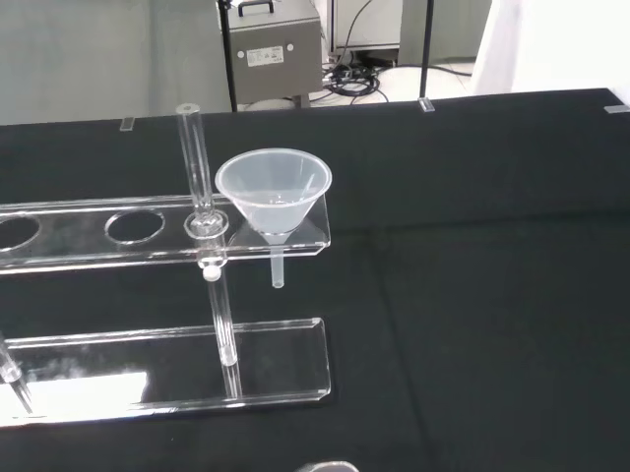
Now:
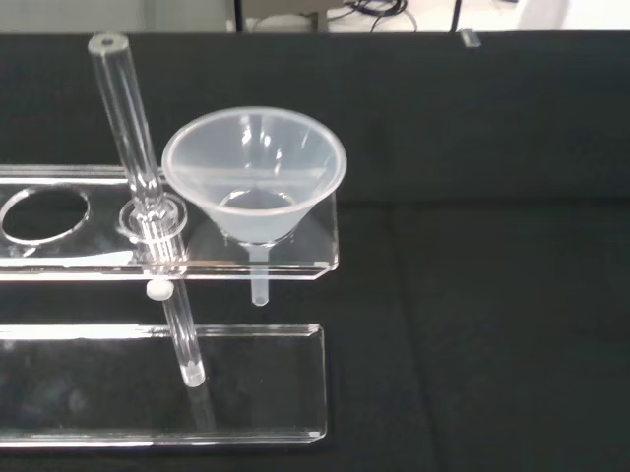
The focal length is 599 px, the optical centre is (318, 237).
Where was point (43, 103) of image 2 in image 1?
[89, 174]
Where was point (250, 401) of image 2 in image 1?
[272, 374]
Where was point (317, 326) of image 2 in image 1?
[319, 319]
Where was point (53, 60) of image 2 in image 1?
[92, 141]
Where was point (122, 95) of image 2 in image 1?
[191, 141]
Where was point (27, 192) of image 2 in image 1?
[118, 215]
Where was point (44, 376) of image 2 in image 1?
[115, 366]
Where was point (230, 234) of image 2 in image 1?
[258, 228]
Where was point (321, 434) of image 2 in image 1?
[327, 391]
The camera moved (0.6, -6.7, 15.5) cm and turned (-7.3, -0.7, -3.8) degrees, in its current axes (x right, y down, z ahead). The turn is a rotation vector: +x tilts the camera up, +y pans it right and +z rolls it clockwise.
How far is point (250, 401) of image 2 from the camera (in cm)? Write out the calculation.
Same point in image 1: (272, 374)
Lens distortion: small
Without the rotation = (272, 374) rotated by (7.3, 0.7, 3.8) degrees = (274, 293)
Parallax in y = 293 − 401 = -108 px
Pixels from centre = 293 − 237 = 56 px
Depth = (focal length × move down − pixels from centre × move ahead) ÷ parallax = (599 × (-6.7) − 56 × 15.5) ÷ (-108) = (-4013.3 − 868) ÷ (-108) = -4881.3 ÷ (-108) = 45.2 cm
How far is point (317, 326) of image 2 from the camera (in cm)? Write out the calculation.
Same point in image 1: (319, 319)
Lens distortion: small
Without the rotation = (319, 319) rotated by (7.3, 0.7, 3.8) degrees = (323, 242)
Parallax in y = 242 − 326 = -84 px
Pixels from centre = 242 − 237 = 5 px
Depth = (focal length × move down − pixels from centre × move ahead) ÷ parallax = (599 × (-6.7) − 5 × 15.5) ÷ (-84) = (-4013.3 − 77.5) ÷ (-84) = -4090.8 ÷ (-84) = 48.7 cm
